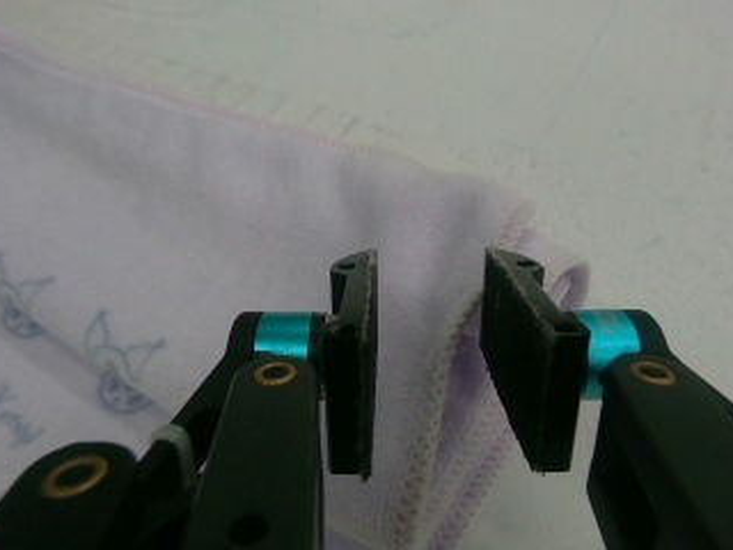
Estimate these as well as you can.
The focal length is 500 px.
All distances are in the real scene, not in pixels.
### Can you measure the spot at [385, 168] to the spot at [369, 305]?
3.0 inches

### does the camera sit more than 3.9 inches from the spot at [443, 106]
Yes

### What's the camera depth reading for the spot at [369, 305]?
3.2 inches

